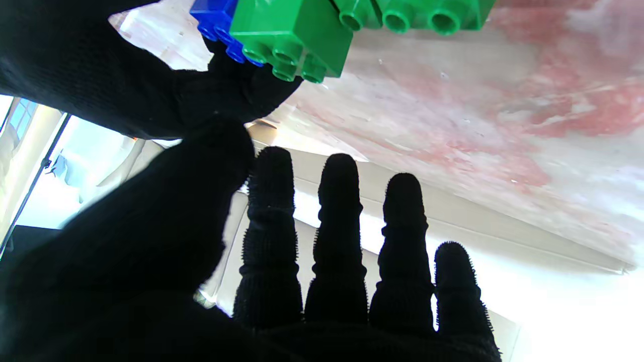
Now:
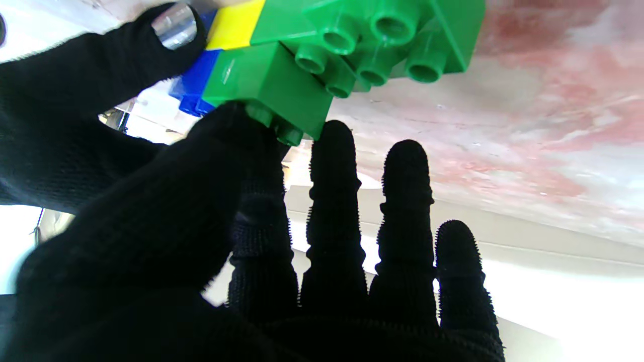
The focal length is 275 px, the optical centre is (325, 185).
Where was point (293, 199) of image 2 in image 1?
hidden
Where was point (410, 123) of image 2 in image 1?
[410, 90]
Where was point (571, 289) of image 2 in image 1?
[518, 274]
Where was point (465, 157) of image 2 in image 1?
[452, 134]
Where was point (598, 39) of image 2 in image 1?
[591, 24]
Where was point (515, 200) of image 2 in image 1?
[487, 186]
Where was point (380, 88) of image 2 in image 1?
[391, 47]
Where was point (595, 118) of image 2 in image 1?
[574, 105]
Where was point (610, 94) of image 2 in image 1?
[590, 81]
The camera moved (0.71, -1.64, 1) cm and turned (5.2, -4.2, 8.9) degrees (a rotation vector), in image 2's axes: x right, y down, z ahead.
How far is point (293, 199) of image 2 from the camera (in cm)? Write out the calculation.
Match in image 1: hidden, so can't triangulate
Estimated depth ≈ 57.0 cm
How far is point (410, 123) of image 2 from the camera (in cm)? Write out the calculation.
Match in image 1: (410, 90)
Lens distortion: small
Corrected for the turn = (410, 90) rotated by (-5.2, 4.2, -8.9) degrees = (416, 102)
Parallax in y = 102 - 123 = -21 px
Pixels from centre = 102 - 185 = -83 px
Depth = (focal length · move down - pixels from centre · move ahead) / parallax = (275 · (-1.64) - (-83) · 1) / (-21) = (-451 - (-83)) / (-21) = -368 / (-21) = 17.5 cm
